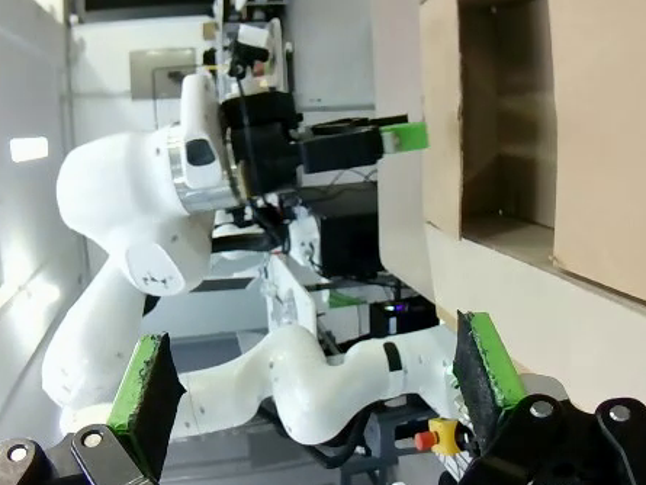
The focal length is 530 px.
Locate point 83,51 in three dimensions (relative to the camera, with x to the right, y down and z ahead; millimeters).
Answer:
(-2834, -2253, 5567)

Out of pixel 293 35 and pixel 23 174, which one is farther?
pixel 293 35

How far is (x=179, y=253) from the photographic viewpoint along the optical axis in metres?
0.491

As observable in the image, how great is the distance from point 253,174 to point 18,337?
376.4cm

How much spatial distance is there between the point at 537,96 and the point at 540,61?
0.125 feet

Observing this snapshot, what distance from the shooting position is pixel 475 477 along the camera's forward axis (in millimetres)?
84

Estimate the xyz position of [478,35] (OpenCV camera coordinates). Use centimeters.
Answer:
(18.4, -23.9, 57.0)

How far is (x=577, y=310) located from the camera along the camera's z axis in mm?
361

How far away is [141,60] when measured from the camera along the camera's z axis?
5.785 meters

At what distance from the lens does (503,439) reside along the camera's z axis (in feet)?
0.302

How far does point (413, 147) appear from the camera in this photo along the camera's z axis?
42.2 centimetres

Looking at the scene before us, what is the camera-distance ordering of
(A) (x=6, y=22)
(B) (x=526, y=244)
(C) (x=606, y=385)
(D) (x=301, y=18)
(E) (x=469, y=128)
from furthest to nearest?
(D) (x=301, y=18)
(A) (x=6, y=22)
(E) (x=469, y=128)
(B) (x=526, y=244)
(C) (x=606, y=385)

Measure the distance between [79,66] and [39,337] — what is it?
3.393 meters

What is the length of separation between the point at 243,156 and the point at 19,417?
372.5cm

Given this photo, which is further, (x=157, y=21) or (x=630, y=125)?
(x=157, y=21)

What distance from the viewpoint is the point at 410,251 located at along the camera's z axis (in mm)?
905

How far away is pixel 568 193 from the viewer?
36.2 centimetres
